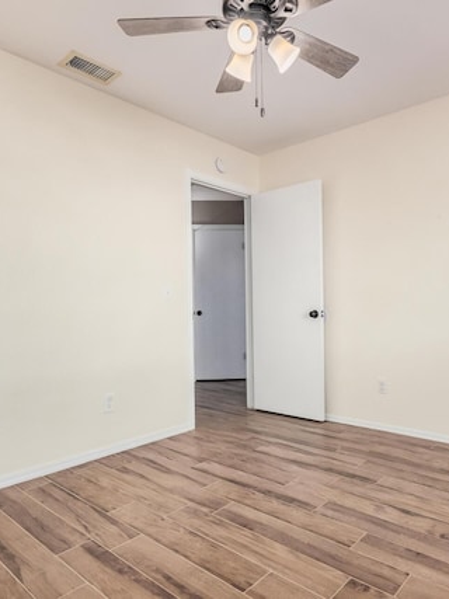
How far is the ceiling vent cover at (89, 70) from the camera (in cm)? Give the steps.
Edge pixels: (64, 57), (114, 80)
Actual span ≈ 34.2 cm
Span in pixels = √((114 - 64)² + (80 - 57)²) = 55 px
Focal length ≈ 410 px
Depth = focal length · actual span / span in pixels = 410 · 34.2 / 55 = 254.9 cm
